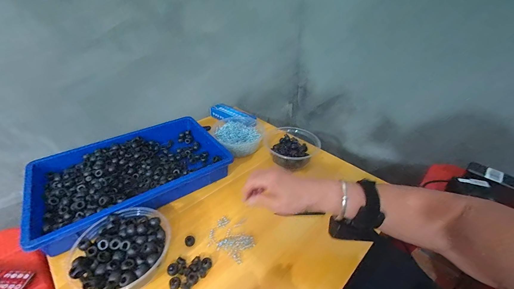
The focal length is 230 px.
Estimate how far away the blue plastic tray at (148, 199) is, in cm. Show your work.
Edges: (21, 247), (228, 150)
Real size ≈ 49.7 cm
Size in pixels = √((228 - 21)² + (247 - 150)²) = 229 px
Depth = focal length · real size / size in pixels = 230 · 49.7 / 229 = 49.9 cm
